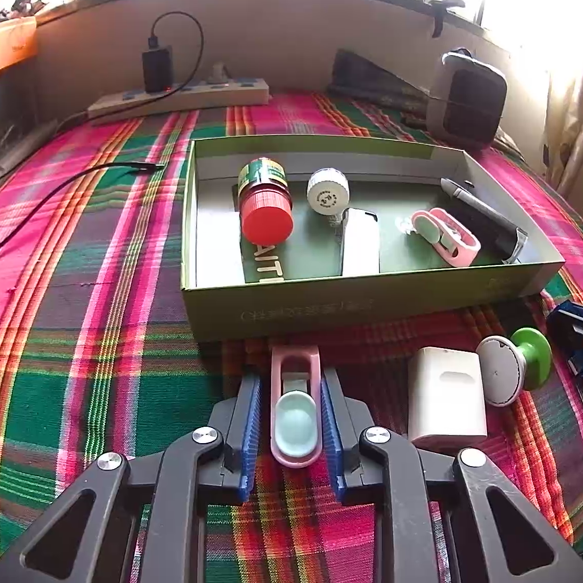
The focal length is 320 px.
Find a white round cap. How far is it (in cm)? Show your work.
Position in the image: (327, 191)
Edge pixels: (307, 184), (349, 198)
Apparent size = √((349 - 307)² + (198 - 184)²) = 44 px
Actual size ≈ 2.8 cm
Depth = focal length · actual size / apparent size = 320 · 2.8 / 44 = 20.4 cm
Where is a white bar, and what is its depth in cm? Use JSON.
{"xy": [359, 241], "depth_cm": 17.3}
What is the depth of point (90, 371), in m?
0.122
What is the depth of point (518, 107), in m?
0.469
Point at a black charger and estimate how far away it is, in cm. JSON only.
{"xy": [157, 70], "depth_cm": 31.9}
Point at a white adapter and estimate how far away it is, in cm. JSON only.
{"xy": [446, 407], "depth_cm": 10.6}
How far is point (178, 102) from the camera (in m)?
0.344
